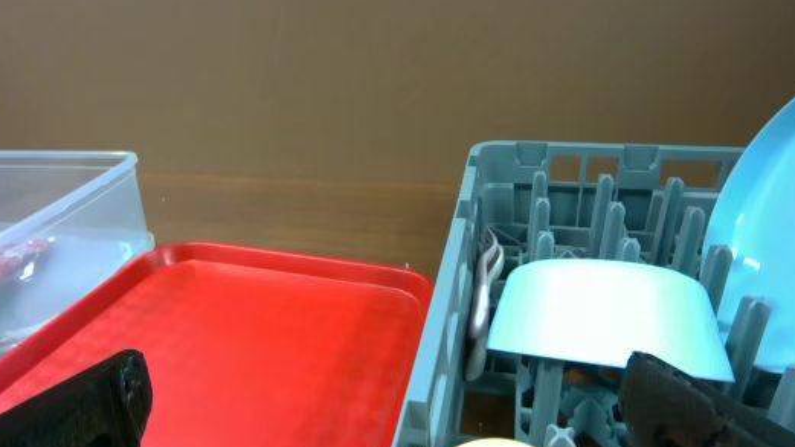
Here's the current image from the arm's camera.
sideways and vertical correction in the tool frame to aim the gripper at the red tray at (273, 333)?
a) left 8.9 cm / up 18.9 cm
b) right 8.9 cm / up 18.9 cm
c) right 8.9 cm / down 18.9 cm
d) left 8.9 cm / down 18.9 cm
d
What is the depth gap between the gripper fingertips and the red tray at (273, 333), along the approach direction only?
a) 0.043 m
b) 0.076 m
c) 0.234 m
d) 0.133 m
c
